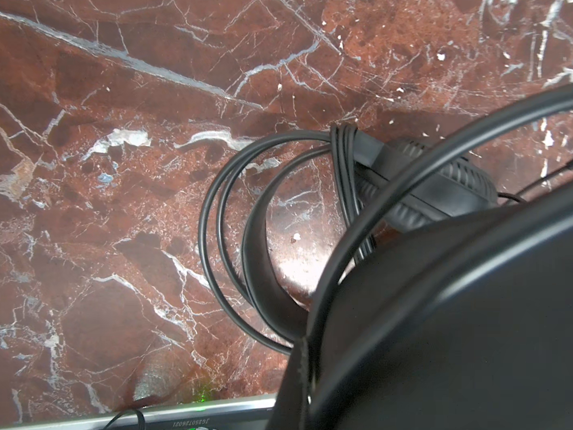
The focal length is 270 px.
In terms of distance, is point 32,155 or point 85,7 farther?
point 32,155

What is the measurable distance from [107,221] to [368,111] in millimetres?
237

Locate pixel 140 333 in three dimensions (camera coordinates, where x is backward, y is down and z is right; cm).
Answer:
(-27.0, 10.0, -13.0)

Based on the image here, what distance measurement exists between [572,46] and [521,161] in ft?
0.330

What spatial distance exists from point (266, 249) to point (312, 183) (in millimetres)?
68

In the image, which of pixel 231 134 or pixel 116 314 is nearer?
pixel 231 134

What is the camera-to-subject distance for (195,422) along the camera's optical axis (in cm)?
28.0

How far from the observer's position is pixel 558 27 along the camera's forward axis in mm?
202

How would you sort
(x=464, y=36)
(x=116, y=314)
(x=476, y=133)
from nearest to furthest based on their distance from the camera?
(x=476, y=133)
(x=464, y=36)
(x=116, y=314)

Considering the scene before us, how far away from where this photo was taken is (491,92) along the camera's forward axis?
215 mm

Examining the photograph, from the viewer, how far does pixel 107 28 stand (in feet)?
0.713

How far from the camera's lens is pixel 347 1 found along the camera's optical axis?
0.676ft

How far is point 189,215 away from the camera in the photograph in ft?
0.805

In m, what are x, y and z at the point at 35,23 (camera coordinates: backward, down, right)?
(-0.218, -0.133, -0.183)

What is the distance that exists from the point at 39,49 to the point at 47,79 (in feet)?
0.067

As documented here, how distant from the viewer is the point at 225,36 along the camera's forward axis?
21.5 centimetres

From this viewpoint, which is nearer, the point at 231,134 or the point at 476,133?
the point at 476,133

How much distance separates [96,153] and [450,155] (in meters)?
0.261

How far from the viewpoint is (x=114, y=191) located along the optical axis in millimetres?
243

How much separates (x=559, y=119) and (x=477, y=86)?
8.7cm

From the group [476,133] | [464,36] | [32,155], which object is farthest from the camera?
[32,155]

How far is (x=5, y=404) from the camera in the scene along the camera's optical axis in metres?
0.287

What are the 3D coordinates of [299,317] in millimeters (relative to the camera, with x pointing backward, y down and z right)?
(-240, 83, 13)
